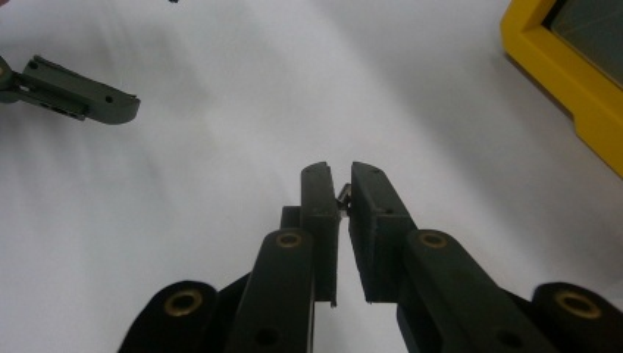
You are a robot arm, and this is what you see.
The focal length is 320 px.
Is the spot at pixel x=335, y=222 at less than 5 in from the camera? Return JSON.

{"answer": true}

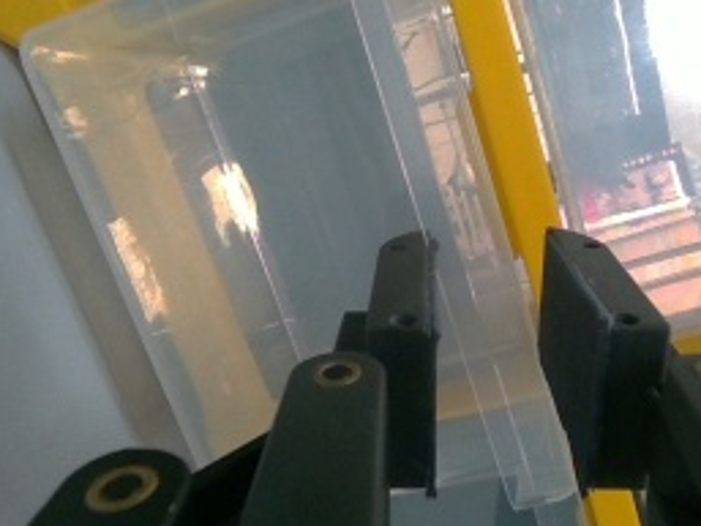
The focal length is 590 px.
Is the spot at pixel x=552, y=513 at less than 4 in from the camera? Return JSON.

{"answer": false}

